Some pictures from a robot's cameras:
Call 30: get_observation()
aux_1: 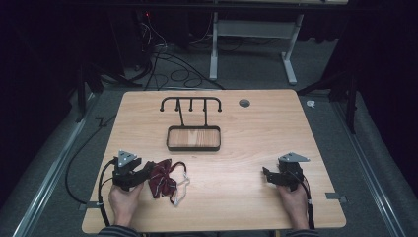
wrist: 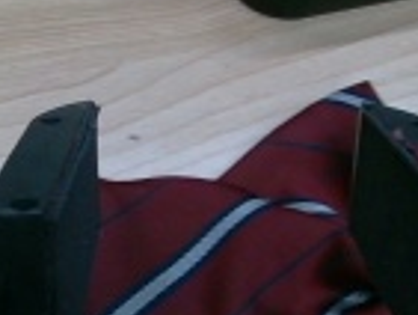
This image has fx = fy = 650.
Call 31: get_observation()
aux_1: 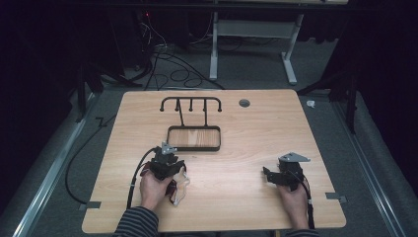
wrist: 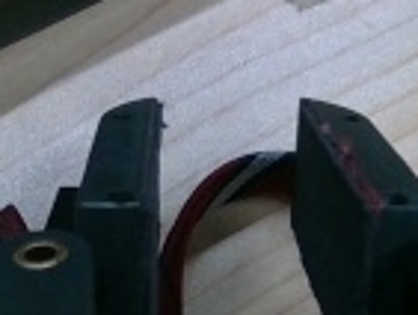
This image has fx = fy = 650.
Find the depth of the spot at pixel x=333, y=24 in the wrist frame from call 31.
Approximately 14.2 cm
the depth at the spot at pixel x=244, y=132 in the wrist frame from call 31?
Approximately 13.0 cm
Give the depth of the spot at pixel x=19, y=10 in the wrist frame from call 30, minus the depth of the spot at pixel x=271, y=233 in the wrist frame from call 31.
7.7 cm
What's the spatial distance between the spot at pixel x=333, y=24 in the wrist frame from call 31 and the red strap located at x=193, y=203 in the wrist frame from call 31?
Approximately 5.6 cm
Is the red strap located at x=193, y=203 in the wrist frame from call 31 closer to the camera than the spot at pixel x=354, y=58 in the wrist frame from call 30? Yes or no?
Yes
